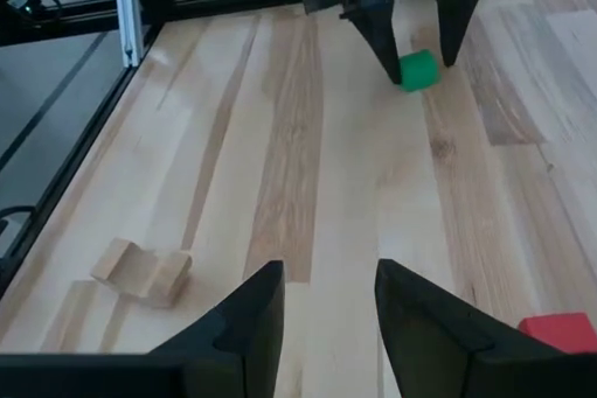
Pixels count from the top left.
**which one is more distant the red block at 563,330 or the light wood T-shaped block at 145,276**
the light wood T-shaped block

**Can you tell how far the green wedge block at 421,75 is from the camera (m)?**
0.335m

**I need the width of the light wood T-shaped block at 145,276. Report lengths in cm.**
3.2cm

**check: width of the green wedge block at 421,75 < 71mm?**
yes

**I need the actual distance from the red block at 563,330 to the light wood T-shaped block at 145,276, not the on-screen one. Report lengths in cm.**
24.0cm

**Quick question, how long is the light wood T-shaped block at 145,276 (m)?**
0.057m

